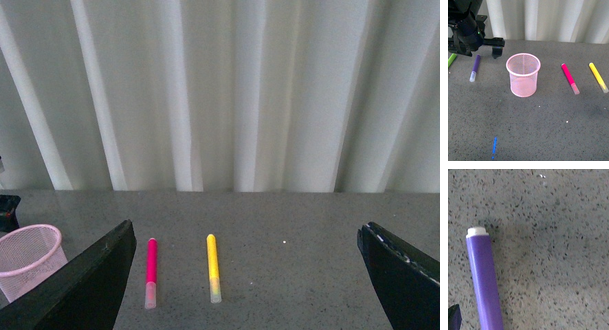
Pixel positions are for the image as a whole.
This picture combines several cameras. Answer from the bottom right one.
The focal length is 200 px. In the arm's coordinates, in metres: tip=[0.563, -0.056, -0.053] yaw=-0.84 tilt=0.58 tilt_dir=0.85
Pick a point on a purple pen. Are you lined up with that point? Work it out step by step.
Purple pen: pixel (488, 313)
Going straight down, the gripper lands at: (536, 304)
Error right in the image ≈ -0.032 m
Error up in the image ≈ -0.005 m
Image right, in the arm's axes = (cos(yaw), sin(yaw)) = (cos(-0.84), sin(-0.84)) = (0.667, -0.745)
Image up, in the arm's axes = (-sin(yaw), cos(yaw)) = (0.745, 0.667)
Move = error right · image right + error up · image up = -0.032 · (0.667, -0.745) + (-0.005) · (0.745, 0.667) = (-0.025, 0.021) m
Goal = tip + move = (0.563, -0.056) + (-0.025, 0.021) = (0.538, -0.035) m
Distance to move = √((-0.025)² + 0.021²) = 0.033 m
Lined up (within 0.02 m)? 0.033 ≥ 0.02, so no
